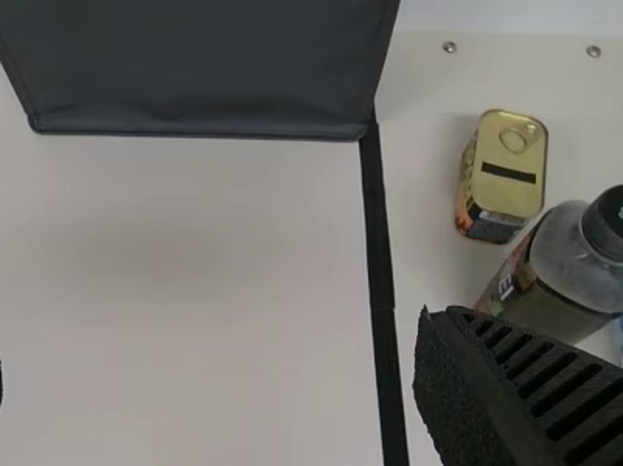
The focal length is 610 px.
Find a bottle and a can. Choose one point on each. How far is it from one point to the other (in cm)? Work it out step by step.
Bottle: pixel (572, 275), depth: about 34.5 cm
Can: pixel (504, 162), depth: about 48.1 cm
Gap across the image: about 9.4 cm
Depth gap = 48.1 - 34.5 = 13.6 cm
Distance = sqrt(gap across the image^2 + depth gap^2) = sqrt(9.4^2 + 13.6^2) = 16.5 cm
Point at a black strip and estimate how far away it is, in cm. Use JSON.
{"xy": [372, 179], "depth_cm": 52.8}
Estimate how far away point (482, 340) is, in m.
0.098
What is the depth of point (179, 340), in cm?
46.3
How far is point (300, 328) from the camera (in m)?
0.468
